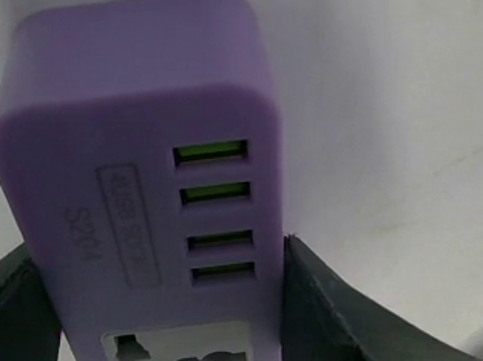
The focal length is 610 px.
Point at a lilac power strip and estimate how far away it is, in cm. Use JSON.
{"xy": [135, 138], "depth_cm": 9.3}
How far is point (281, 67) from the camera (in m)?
0.123
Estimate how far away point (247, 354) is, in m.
0.135
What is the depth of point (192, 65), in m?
0.092
